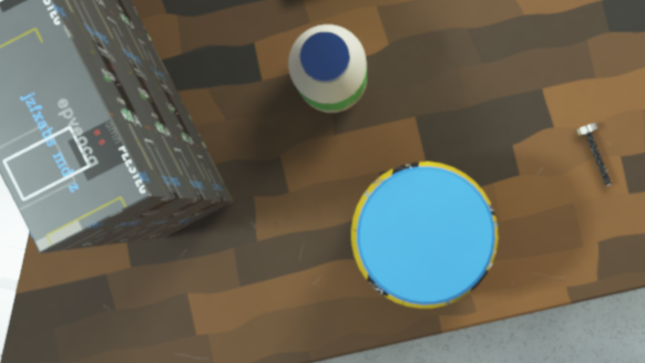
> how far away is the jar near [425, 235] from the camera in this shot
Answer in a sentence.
The distance between the lens and the jar near [425, 235] is 68.4 centimetres.
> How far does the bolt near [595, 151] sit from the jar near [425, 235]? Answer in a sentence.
The distance from the jar near [425, 235] to the bolt near [595, 151] is 16.9 centimetres.
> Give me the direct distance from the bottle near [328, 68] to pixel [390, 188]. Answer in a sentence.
Measured point to point, the bottle near [328, 68] and pixel [390, 188] are 8.2 centimetres apart.
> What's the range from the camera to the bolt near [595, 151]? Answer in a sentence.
The bolt near [595, 151] is at a depth of 78.5 centimetres.
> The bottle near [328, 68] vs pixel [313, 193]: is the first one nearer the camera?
yes
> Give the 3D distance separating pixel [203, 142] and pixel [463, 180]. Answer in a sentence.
Measured point to point, pixel [203, 142] and pixel [463, 180] are 20.8 centimetres apart.
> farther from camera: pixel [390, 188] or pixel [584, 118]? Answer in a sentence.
Comparing pixel [584, 118] and pixel [390, 188], the more distant object is pixel [584, 118].
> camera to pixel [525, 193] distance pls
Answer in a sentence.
Relative to the camera, pixel [525, 193] sits at a depth of 79.6 centimetres.
